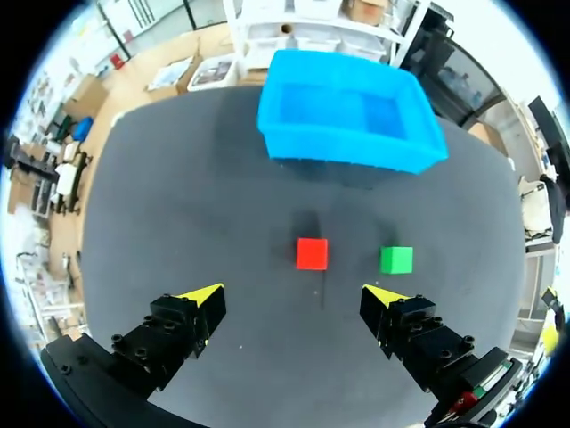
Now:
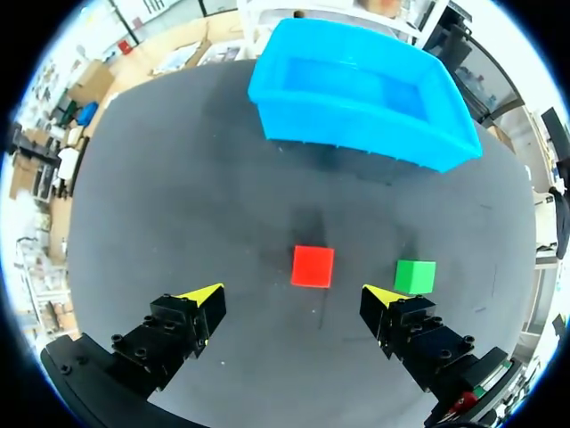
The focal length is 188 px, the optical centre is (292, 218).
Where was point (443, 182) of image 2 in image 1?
[419, 182]
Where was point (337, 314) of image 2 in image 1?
[334, 294]
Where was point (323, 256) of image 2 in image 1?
[320, 244]
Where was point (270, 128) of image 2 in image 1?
[273, 150]
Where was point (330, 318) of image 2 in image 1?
[329, 298]
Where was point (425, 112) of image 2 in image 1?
[401, 123]
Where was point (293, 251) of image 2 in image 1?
[296, 244]
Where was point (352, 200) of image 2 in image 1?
[340, 202]
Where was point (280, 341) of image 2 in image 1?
[290, 321]
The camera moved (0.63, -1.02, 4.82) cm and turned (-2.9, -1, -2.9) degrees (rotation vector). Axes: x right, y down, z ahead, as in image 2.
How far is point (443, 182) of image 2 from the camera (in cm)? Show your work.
In image 1: (419, 182)
Lens distortion: too large to triangulate
Depth: about 17.7 cm
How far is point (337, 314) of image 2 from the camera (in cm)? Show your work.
In image 1: (334, 294)
Lens distortion: too large to triangulate
Depth: about 15.7 cm
